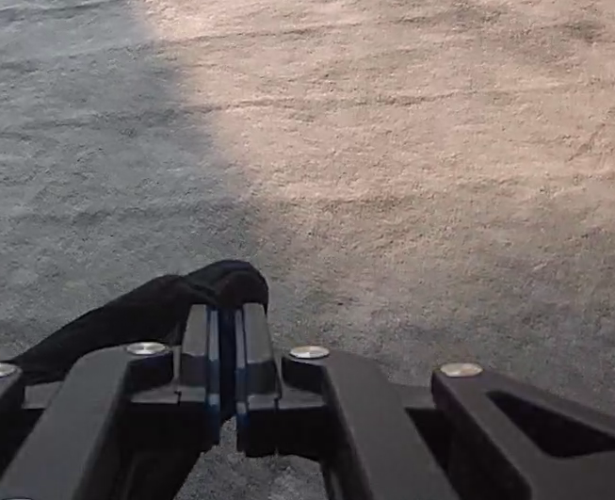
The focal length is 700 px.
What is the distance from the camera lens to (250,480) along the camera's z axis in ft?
0.62

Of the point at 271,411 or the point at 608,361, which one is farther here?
the point at 608,361

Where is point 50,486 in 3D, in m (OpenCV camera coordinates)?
(-0.025, 0.025, 0.066)

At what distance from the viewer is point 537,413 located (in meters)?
0.09

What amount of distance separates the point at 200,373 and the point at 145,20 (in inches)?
11.89

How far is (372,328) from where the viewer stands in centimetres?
21.8

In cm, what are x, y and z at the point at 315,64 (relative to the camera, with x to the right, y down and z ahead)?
(0.5, -8.5, 31.5)

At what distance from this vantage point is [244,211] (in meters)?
0.26

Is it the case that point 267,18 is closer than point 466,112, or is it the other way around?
point 466,112

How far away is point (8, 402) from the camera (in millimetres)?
84

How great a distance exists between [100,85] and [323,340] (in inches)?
7.36

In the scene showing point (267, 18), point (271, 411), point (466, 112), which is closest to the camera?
point (271, 411)

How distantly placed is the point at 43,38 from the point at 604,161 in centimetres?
30.3

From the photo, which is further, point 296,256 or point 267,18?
point 267,18

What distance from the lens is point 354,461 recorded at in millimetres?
76

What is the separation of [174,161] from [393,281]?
107 millimetres

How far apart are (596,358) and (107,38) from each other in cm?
29.0

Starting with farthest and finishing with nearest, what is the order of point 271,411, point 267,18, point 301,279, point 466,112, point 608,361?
1. point 267,18
2. point 466,112
3. point 301,279
4. point 608,361
5. point 271,411

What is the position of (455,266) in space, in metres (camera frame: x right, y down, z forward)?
(0.049, 0.006, 0.229)

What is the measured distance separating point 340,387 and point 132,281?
0.525 feet

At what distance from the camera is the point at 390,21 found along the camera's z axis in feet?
1.09

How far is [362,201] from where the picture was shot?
0.836 ft

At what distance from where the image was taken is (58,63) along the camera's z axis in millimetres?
347
